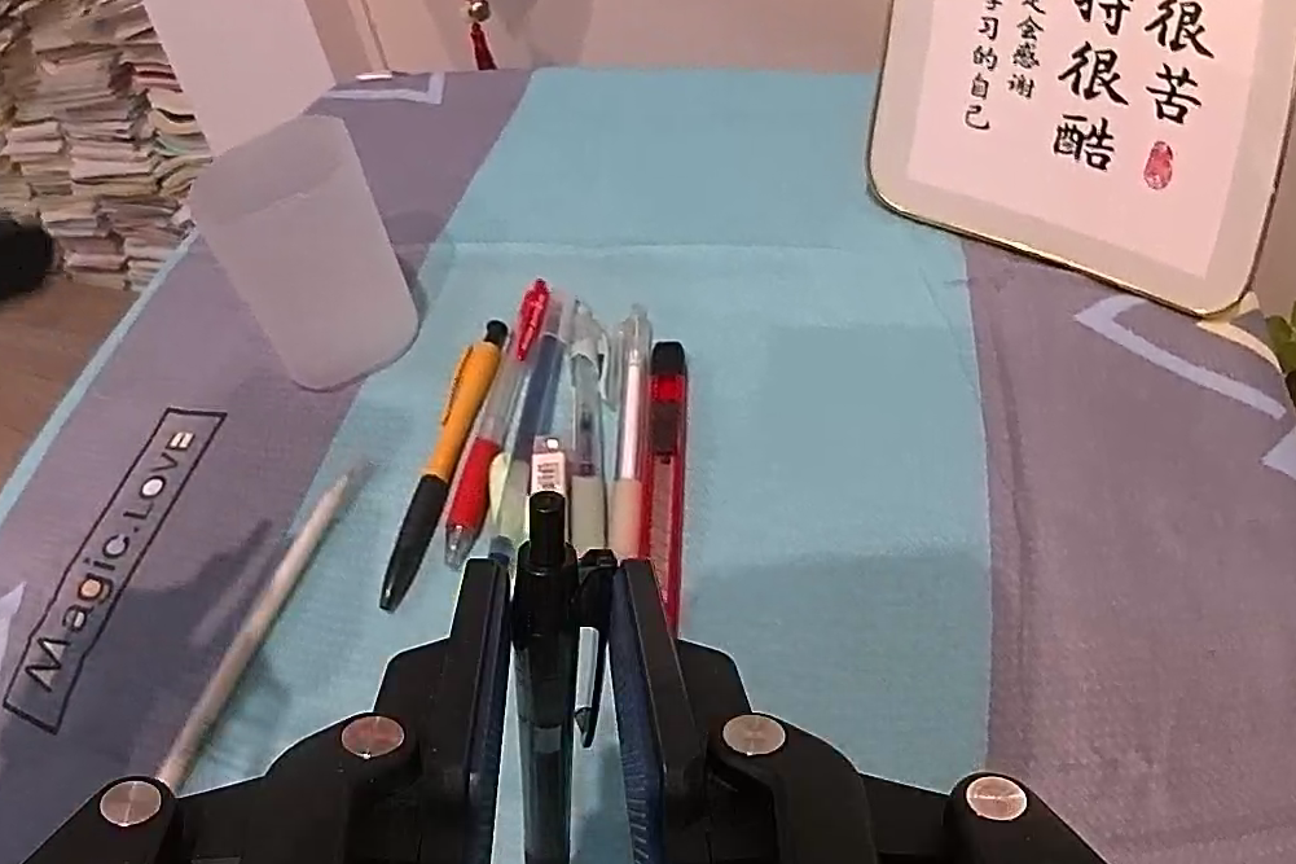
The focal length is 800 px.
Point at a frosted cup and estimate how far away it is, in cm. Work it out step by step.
Pixel: (312, 258)
Endpoints: (236, 294), (382, 221)
Apparent size = √((382 - 236)² + (294 - 221)²) = 163 px
Actual size ≈ 6.6 cm
Depth = focal length × actual size / apparent size = 800 × 6.6 / 163 = 32.4 cm
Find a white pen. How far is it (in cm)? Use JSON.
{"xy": [267, 621], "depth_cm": 26.6}
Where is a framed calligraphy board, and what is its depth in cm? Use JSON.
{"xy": [1095, 12], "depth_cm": 25.6}
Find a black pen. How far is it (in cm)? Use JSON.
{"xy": [545, 724], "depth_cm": 12.4}
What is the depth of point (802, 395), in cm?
29.2
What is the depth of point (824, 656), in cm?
22.4
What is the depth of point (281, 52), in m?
0.75
